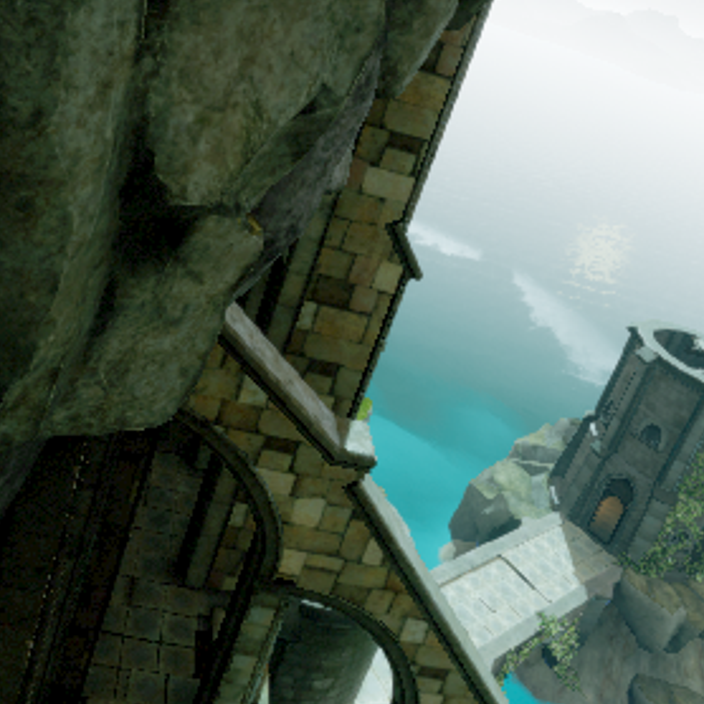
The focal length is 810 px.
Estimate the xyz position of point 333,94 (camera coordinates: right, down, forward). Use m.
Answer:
(-0.14, -1.99, 6.02)

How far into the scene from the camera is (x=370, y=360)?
18.2 m

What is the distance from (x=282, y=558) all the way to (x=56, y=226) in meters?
11.0

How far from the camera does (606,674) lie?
138 feet

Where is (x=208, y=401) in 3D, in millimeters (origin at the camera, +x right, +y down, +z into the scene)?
(-2313, 707, 13327)

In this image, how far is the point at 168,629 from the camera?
64.4ft

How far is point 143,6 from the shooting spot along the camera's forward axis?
4.39 meters

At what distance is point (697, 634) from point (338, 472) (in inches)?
1295

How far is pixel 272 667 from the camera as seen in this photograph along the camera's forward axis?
73.9 feet

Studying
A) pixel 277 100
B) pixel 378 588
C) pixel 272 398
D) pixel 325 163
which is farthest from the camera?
pixel 378 588

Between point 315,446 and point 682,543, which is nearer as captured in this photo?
point 315,446

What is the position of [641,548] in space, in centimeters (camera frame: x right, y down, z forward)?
(1346, 866, 4182)

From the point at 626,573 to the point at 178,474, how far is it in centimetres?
2557

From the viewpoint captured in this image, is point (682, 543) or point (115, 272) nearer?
point (115, 272)

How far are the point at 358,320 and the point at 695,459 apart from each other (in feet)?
92.1

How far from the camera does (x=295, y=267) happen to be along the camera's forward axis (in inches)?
663

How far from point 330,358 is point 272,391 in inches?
198

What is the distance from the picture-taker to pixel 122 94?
15.3 ft

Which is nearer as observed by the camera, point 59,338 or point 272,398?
point 59,338

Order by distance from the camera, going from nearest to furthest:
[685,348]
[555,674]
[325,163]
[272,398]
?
[325,163], [272,398], [555,674], [685,348]

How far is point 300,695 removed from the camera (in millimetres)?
23623

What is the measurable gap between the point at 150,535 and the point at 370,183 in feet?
36.4

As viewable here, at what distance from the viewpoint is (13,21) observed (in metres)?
3.94
